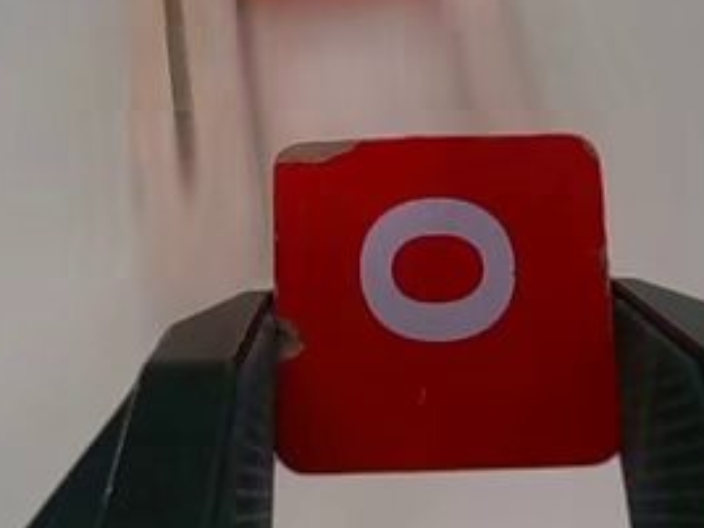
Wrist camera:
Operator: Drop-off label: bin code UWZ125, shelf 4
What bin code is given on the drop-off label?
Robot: The bin code is UWZ125.
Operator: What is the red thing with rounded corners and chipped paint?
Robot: It is a red square block or tile.
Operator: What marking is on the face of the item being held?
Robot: A pale O or zero shape
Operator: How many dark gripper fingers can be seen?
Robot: Two
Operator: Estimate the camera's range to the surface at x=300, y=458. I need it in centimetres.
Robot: 9.6
